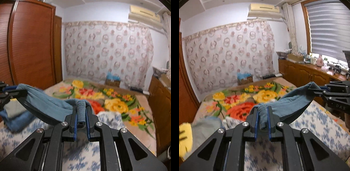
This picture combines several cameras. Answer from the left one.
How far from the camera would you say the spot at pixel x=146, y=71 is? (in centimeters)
151.4
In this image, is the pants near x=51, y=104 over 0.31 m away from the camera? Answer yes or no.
no
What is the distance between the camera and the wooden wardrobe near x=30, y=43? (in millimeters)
739
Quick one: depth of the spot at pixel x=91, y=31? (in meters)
1.649
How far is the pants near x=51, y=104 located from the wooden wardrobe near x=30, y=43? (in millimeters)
1022
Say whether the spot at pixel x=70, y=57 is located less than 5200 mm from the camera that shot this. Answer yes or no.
yes
